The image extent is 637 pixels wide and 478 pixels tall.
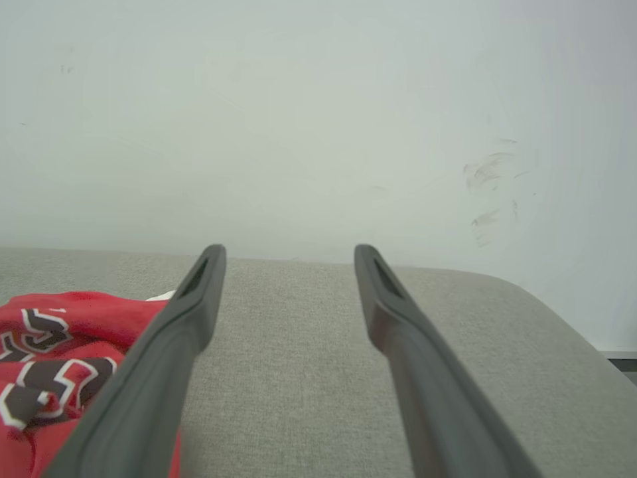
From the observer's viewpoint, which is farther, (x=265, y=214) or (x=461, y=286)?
(x=265, y=214)

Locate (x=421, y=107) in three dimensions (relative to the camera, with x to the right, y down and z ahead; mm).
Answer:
(171, -221, 554)

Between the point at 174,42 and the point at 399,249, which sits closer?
the point at 174,42

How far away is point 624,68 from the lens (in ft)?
1.794

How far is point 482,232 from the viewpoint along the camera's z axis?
2.144 ft

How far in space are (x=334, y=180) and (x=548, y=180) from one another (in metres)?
0.389

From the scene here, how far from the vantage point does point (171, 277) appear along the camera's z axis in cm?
38.5

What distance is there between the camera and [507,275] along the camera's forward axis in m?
0.695

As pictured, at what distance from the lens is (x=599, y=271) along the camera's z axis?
702 mm

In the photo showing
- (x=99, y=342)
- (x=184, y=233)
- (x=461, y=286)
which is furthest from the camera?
(x=184, y=233)

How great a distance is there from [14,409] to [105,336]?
0.254 feet

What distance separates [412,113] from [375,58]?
0.351 ft

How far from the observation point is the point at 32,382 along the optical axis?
5.44 inches

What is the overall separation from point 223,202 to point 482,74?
0.492 metres

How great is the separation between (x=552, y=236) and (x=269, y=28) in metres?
0.645

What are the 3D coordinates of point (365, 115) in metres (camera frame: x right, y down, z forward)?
(0.078, -0.210, 0.554)

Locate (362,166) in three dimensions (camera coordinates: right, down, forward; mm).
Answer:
(78, -131, 589)

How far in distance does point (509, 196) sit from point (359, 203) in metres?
0.274

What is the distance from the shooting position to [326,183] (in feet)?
1.964

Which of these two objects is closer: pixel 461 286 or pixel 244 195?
pixel 461 286

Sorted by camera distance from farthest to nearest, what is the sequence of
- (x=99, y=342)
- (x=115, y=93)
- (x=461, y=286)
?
(x=115, y=93)
(x=461, y=286)
(x=99, y=342)

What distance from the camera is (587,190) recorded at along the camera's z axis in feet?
2.062

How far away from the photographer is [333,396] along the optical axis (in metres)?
0.258
